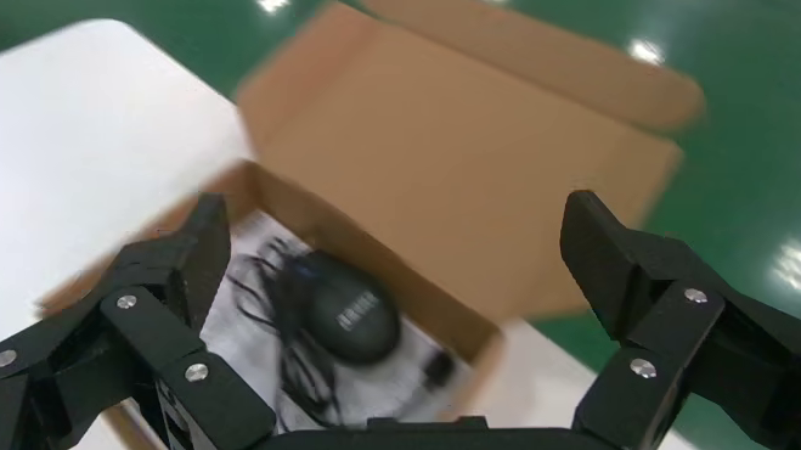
The mouse at (350, 311) is roughly 5.6 cm across.
Tip to tip, the mouse at (350, 311) measures about 8.5 cm.
Along the camera's viewing axis, the mouse at (350, 311) is 33.3 cm out.
